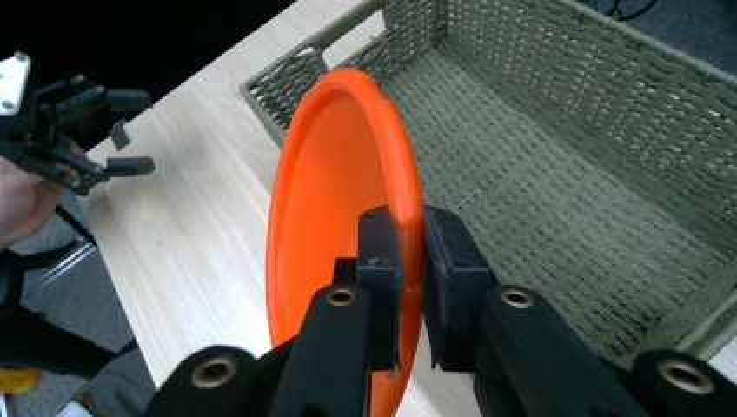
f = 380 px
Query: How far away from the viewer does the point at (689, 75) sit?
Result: 10.8 inches
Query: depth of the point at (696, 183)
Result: 12.8 inches
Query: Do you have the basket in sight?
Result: yes
